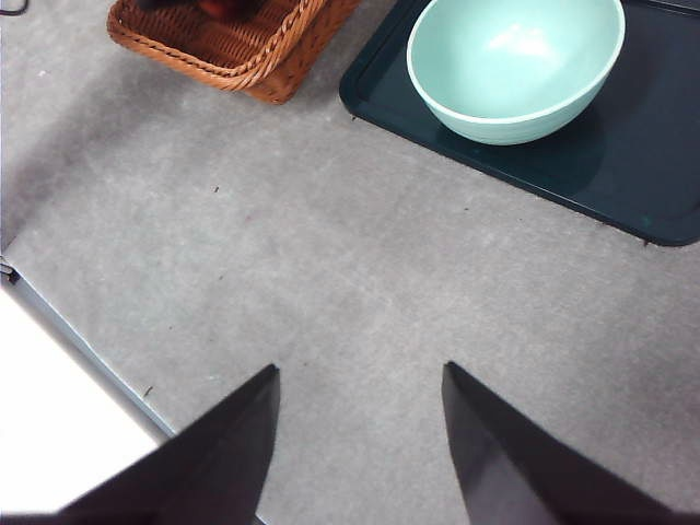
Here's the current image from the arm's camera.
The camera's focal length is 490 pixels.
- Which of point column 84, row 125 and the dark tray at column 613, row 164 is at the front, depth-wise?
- the dark tray at column 613, row 164
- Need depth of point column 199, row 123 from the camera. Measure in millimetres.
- 424 millimetres
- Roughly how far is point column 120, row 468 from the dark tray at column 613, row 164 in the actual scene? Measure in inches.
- 14.4 inches
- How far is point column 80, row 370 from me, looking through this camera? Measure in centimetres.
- 36.4 centimetres
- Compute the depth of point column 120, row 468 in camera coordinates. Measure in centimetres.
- 32.4 centimetres
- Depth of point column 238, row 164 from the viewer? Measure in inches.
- 15.5 inches
